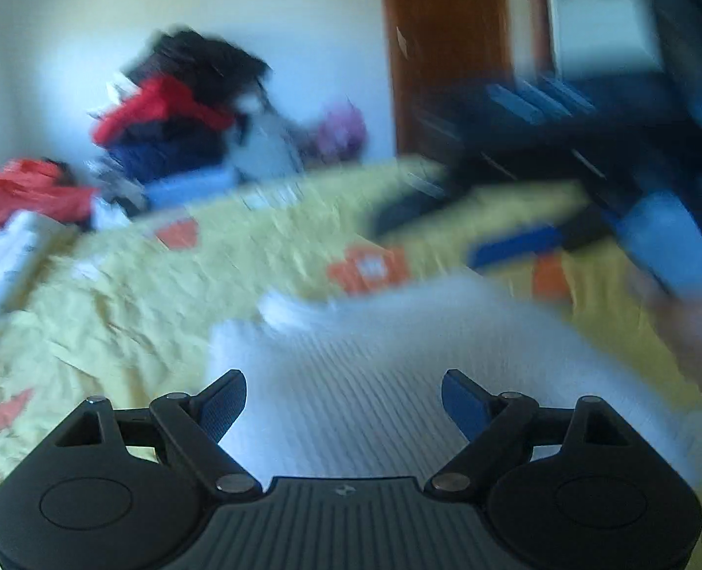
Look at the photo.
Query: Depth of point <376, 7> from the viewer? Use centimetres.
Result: 178.0 cm.
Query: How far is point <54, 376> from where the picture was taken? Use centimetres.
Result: 27.1 cm.
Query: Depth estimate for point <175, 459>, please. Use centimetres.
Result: 7.0 cm.
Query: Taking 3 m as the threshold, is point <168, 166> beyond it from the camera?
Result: No.
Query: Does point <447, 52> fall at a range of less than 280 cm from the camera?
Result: Yes.
